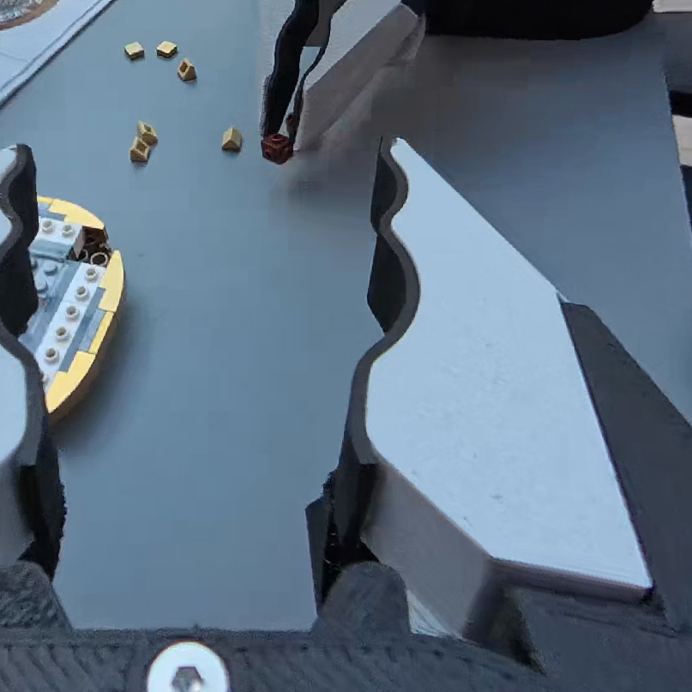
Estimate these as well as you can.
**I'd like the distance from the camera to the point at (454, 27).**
Roughly 325 millimeters.

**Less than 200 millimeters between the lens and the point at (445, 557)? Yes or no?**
yes

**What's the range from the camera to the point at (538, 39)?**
About 330 millimeters.

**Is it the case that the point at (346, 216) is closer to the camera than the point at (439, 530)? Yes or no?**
no

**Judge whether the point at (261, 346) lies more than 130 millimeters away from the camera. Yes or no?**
yes

